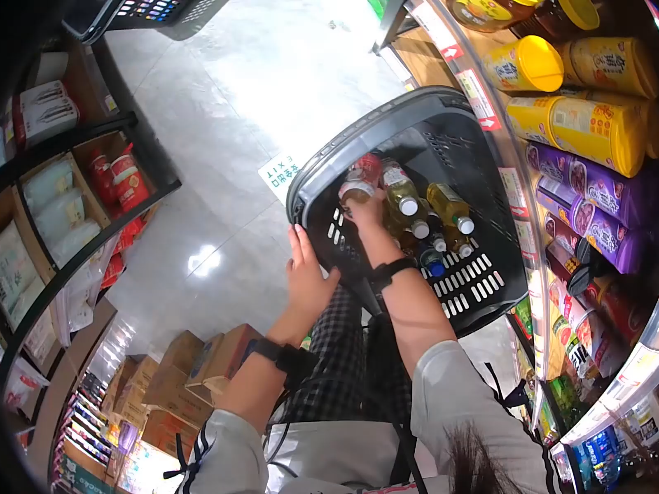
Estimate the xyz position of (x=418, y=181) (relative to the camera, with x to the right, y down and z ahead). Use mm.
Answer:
(286, -217, 773)

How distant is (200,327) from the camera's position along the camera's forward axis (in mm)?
1298

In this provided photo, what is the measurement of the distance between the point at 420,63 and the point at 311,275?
59.1 centimetres

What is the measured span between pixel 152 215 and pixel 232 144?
466 millimetres

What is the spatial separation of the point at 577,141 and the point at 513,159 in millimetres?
159

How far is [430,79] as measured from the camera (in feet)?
1.705

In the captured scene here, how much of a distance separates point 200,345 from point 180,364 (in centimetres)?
19.5

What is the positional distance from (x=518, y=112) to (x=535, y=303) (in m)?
0.442

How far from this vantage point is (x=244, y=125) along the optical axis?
742mm

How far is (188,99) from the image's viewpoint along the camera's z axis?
0.680 m

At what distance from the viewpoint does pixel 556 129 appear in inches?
6.30

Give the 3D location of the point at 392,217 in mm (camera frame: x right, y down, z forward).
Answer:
(169, -81, 669)

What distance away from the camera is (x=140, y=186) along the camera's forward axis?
68.8 cm

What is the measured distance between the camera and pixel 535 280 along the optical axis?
1.290ft

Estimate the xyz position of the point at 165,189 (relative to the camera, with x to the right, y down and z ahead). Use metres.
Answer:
(-0.627, -0.221, 0.796)

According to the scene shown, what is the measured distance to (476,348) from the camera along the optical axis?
4.152 ft

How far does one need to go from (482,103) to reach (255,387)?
47.5 cm

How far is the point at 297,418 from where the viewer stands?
14.61 inches
